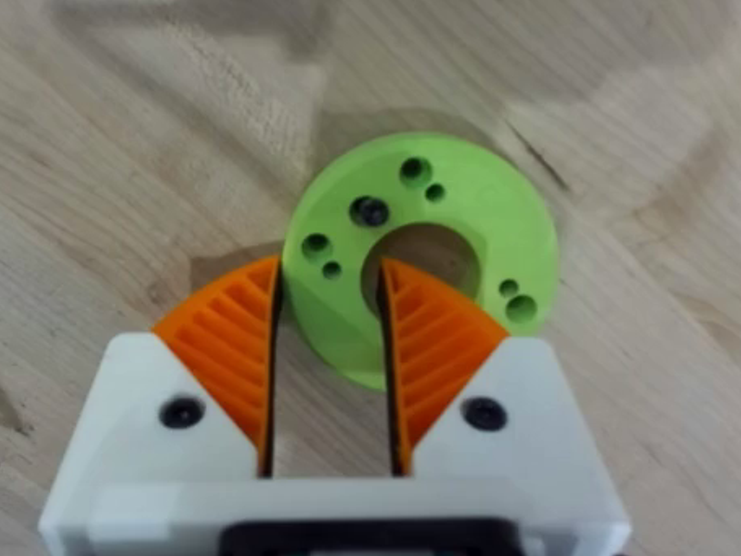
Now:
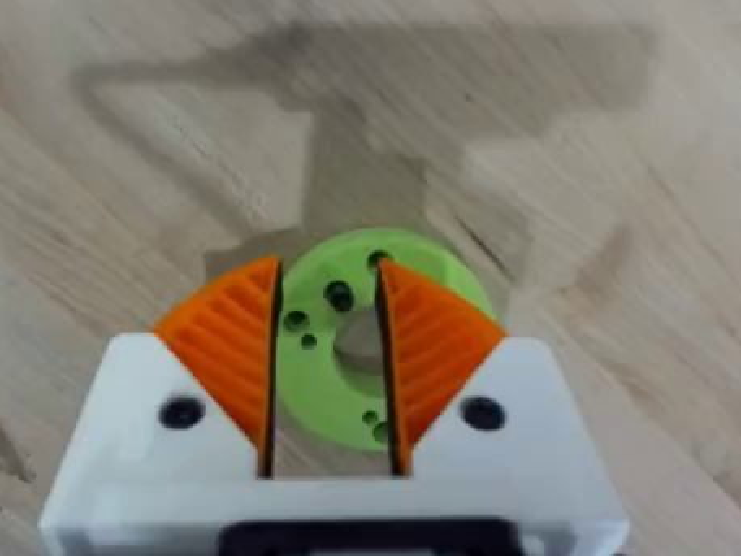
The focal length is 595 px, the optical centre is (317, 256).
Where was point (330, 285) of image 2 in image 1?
[357, 201]
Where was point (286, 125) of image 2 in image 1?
[303, 15]
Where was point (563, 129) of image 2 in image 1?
[646, 8]
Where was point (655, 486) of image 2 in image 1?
[733, 439]
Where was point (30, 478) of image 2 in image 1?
[27, 431]
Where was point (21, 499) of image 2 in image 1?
[20, 453]
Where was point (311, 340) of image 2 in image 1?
[334, 269]
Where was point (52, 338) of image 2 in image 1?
[40, 277]
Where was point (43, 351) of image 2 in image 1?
[30, 292]
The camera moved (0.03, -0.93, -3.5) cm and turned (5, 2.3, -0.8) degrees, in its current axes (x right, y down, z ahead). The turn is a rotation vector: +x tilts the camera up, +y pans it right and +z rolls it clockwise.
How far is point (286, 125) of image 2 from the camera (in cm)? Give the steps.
In image 1: (303, 15)
Lens distortion: small
Corrected for the turn = (303, 15) rotated by (-5, -2.3, 0.8) degrees = (283, 73)
Parallax in y = 73 - 125 = -52 px
Pixels from centre = 73 - 256 = -183 px
Depth = (focal length · move down - pixels from centre · move ahead) / parallax = (595 · (-0.93) - (-183) · (-3.5)) / (-52) = (-553.35 - 640.5) / (-52) = -1193.85 / (-52) = 23.0 cm
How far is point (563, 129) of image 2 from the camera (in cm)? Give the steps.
In image 1: (646, 8)
Lens distortion: small
Corrected for the turn = (646, 8) rotated by (-5, -2.3, 0.8) degrees = (609, 75)
Parallax in y = 75 - 129 = -54 px
Pixels from centre = 75 - 256 = -181 px
Depth = (focal length · move down - pixels from centre · move ahead) / parallax = (595 · (-0.93) - (-181) · (-3.5)) / (-54) = (-553.35 - 633.5) / (-54) = -1186.85 / (-54) = 22.0 cm
